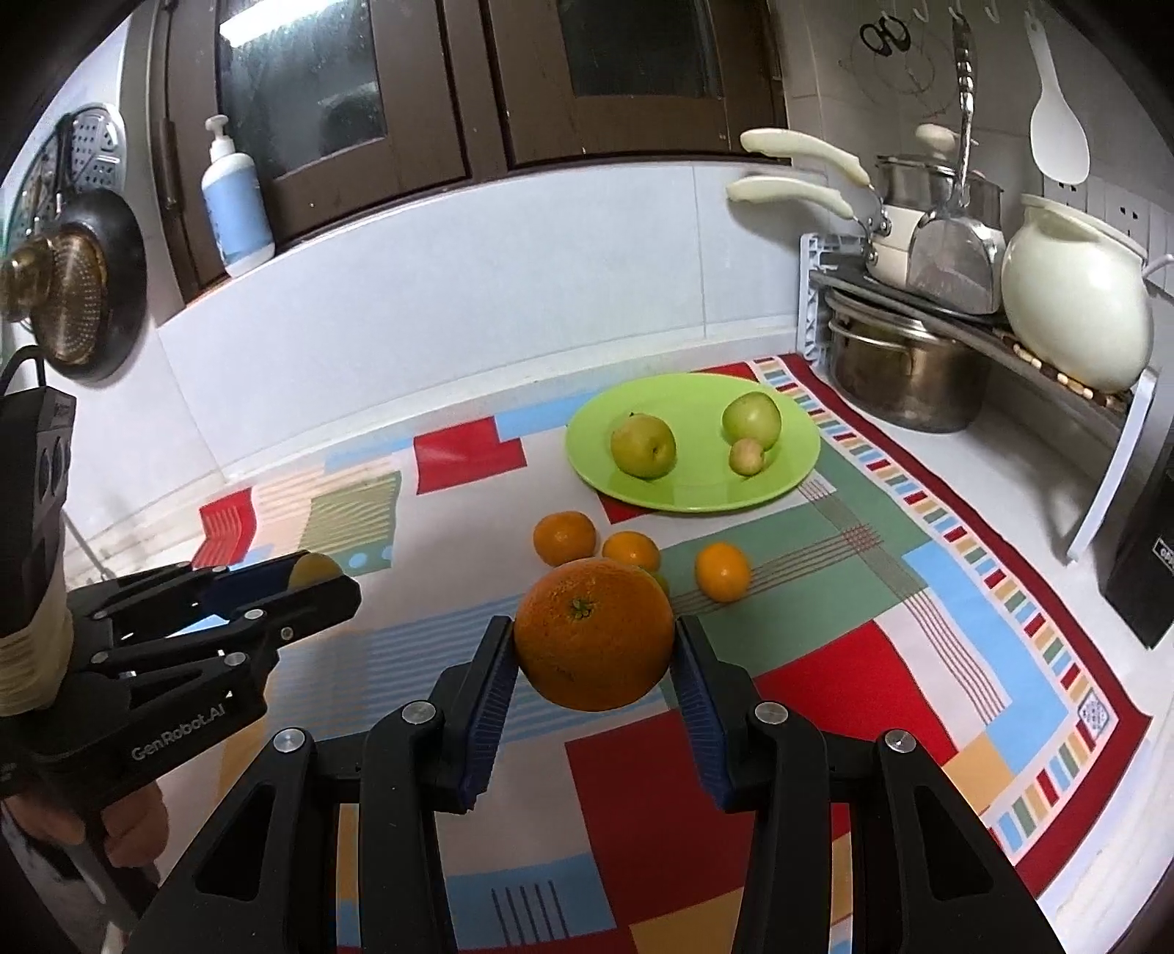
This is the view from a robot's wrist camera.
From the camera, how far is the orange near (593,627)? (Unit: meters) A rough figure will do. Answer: Around 0.10 m.
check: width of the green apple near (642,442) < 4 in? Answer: Yes.
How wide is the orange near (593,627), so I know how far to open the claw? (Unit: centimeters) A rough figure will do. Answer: Around 4 cm.
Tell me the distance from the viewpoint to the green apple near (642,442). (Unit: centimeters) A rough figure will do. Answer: Around 33 cm.
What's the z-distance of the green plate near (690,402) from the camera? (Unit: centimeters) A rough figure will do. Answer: Around 44 cm.
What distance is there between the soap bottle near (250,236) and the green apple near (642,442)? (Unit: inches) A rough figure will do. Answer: Around 17 in.
